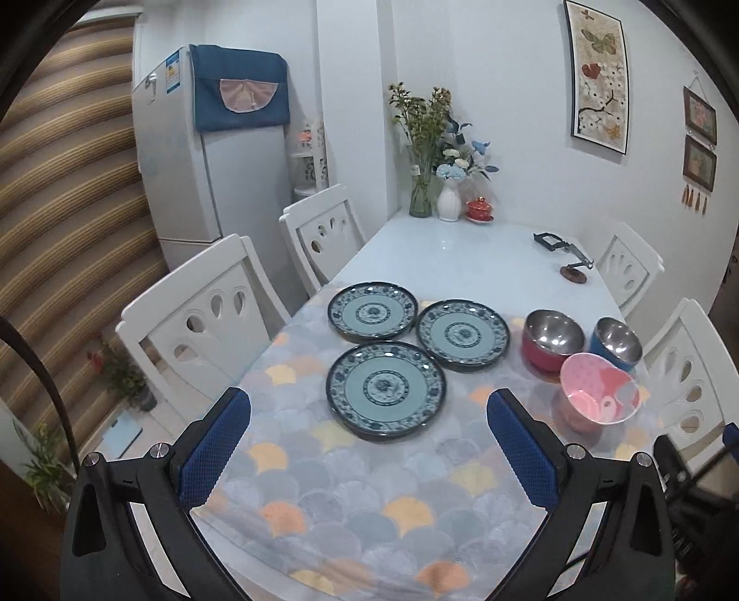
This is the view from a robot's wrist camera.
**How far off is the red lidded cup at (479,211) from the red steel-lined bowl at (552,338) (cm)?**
I get 69.3 cm.

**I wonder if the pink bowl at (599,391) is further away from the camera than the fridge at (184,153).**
Nope

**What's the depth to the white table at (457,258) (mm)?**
About 768 mm.

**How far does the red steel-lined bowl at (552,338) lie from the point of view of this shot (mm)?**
The red steel-lined bowl at (552,338) sits about 429 mm away.

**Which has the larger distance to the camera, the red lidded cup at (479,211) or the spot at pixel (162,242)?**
The spot at pixel (162,242), it's more distant.

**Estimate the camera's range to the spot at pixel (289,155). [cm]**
Its depth is about 119.7 cm.

